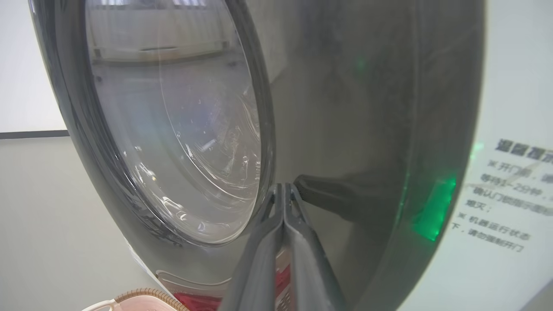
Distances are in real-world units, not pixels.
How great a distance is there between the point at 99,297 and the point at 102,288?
1.03 inches

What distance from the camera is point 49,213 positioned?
70.3 centimetres

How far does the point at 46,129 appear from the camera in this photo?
1241mm

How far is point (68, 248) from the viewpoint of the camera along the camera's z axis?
0.586 metres

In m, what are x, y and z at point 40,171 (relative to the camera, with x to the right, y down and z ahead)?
(-1.088, 0.080, 0.932)

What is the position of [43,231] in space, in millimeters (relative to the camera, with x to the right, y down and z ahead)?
(-730, 244, 629)

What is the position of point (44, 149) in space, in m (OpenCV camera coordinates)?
(-1.290, -0.024, 1.127)

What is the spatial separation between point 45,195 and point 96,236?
38.4 centimetres

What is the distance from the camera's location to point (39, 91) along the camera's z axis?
1.127m

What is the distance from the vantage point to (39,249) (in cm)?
57.0

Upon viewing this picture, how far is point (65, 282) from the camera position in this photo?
494 mm

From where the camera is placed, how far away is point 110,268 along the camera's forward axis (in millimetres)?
539

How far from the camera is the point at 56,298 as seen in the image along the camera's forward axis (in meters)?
0.457

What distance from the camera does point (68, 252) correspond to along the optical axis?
22.59 inches

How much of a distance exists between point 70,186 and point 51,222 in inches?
9.10
